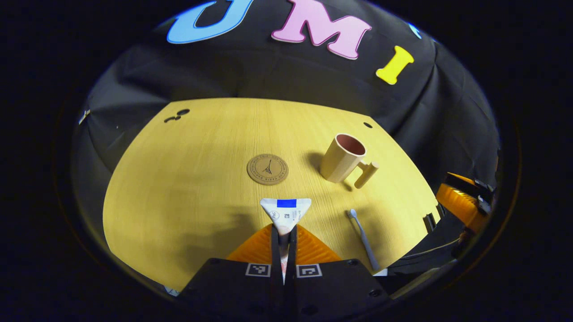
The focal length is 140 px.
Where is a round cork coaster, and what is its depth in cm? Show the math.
Pixel: (267, 169)
Endpoints: (247, 169), (288, 169)
Size in the image = 288 - 247 = 41 px
Actual size: about 9.2 cm
Depth = focal length * actual size / size in the image = 140 * 9.2 / 41 = 31.4 cm
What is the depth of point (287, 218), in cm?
12.1
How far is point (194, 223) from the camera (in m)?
0.192
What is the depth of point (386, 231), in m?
0.244
